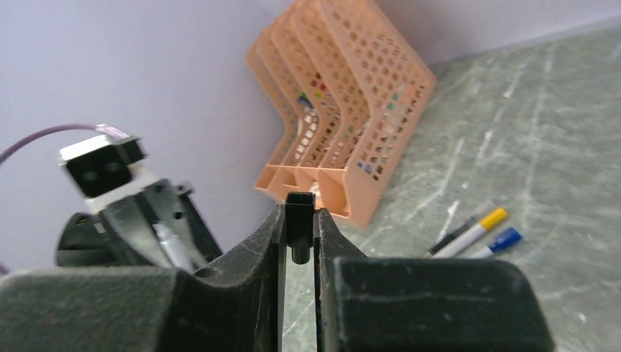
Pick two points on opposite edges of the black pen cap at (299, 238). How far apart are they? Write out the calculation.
True span: about 3.5 cm
Edges: (299, 191), (299, 264)
Span in pixels = 264 - 191 = 73 px
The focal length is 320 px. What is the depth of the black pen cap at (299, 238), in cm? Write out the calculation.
Distance = focal length * true span / span in pixels = 320 * 3.5 / 73 = 15.3 cm
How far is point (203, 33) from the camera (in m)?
0.738
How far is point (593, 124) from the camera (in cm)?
35.0
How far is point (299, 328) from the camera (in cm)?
51.7
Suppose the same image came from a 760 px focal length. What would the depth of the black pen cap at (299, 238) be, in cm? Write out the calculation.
Distance = focal length * true span / span in pixels = 760 * 3.5 / 73 = 36.4 cm
